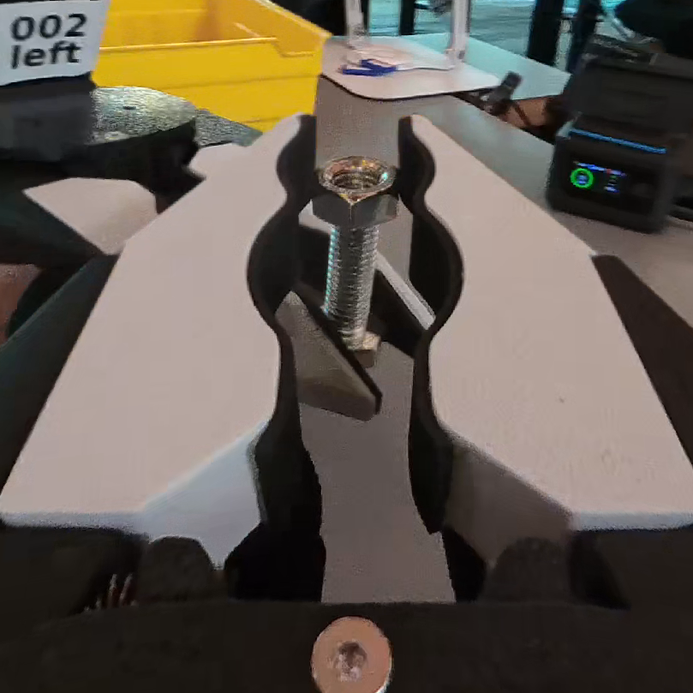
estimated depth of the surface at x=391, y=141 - 52 cm.
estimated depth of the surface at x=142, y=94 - 22 cm.
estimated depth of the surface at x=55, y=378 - 8 cm.
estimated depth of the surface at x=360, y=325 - 15 cm.
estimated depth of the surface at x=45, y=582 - 7 cm.
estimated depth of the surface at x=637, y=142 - 39 cm.
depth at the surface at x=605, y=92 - 42 cm.
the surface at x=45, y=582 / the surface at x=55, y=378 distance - 2 cm.
